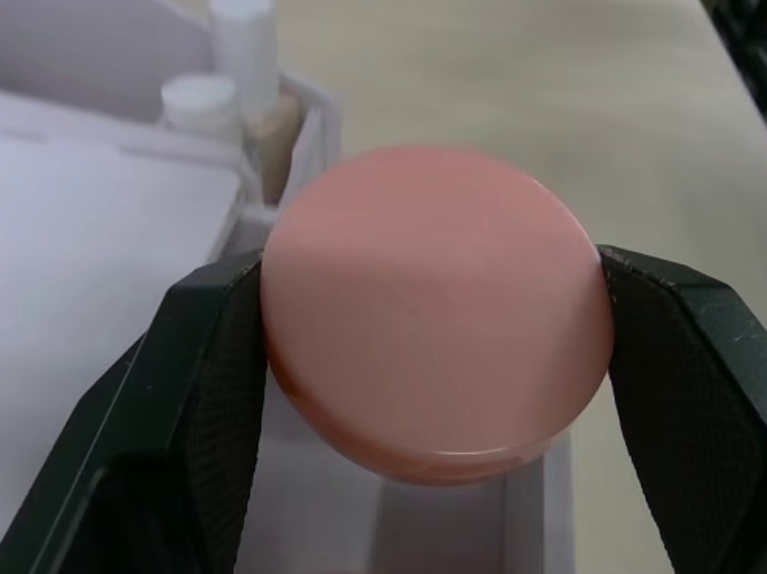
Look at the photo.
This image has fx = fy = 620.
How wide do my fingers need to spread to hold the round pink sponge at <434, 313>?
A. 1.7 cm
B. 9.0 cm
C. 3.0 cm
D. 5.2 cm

D

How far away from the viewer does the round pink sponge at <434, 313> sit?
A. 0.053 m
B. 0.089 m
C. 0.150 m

B

